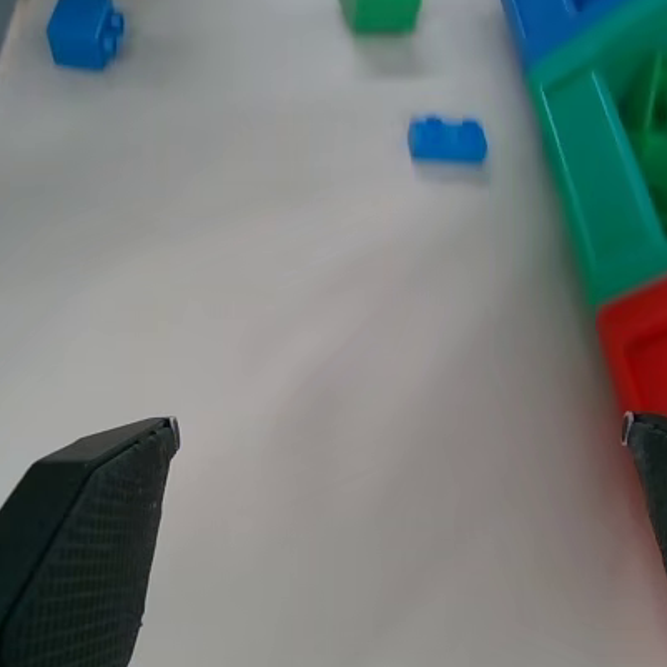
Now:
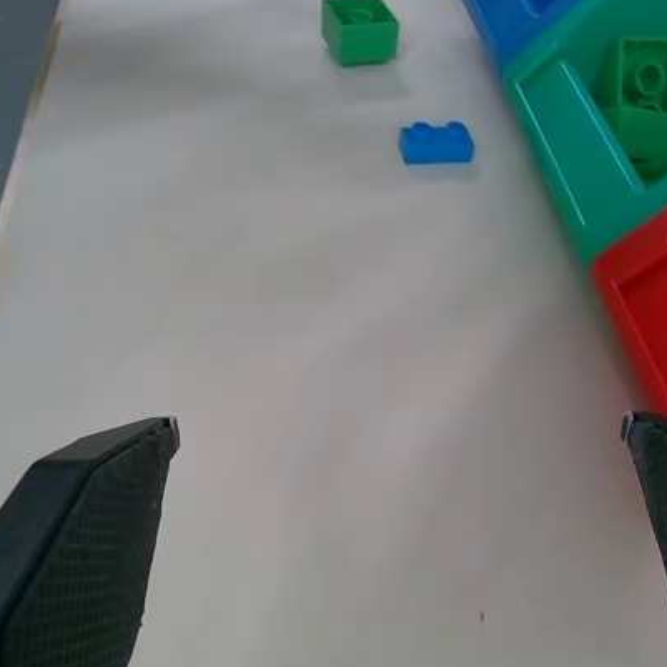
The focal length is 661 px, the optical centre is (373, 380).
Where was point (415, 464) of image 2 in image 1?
[388, 508]
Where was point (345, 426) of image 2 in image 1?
[319, 458]
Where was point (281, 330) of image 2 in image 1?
[263, 341]
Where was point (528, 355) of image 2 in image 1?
[517, 395]
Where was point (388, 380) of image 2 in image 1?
[370, 409]
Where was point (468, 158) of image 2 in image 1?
[480, 158]
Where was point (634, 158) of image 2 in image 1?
[655, 190]
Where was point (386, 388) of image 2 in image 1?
[367, 419]
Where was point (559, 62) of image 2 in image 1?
[591, 73]
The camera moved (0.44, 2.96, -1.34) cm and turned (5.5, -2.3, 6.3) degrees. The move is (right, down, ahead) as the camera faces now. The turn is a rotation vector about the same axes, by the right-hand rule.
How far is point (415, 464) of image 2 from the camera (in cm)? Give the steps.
Match in image 1: (388, 508)
Lens distortion: small
With the camera's turn undone = (388, 508) rotated by (-5.5, 2.3, -6.3) degrees = (433, 572)
Shift in y = 572 - 464 = 108 px
Pixels from centre = 572 - 380 = 192 px
Depth = (focal length * move down - pixels from centre * move ahead) / shift = (661 * 2.96 - 192 * (-1.34)) / 108 = (1956.56 - (-257.28)) / 108 = 2213.84 / 108 = 20.5 cm
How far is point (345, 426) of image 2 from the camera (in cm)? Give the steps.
Match in image 1: (319, 458)
Lens distortion: small
With the camera's turn undone = (319, 458) rotated by (-5.5, 2.3, -6.3) degrees = (357, 527)
Shift in y = 527 - 426 = 101 px
Pixels from centre = 527 - 380 = 147 px
Depth = (focal length * move down - pixels from centre * move ahead) / shift = (661 * 2.96 - 147 * (-1.34)) / 101 = (1956.56 - (-196.98)) / 101 = 2153.54 / 101 = 21.3 cm
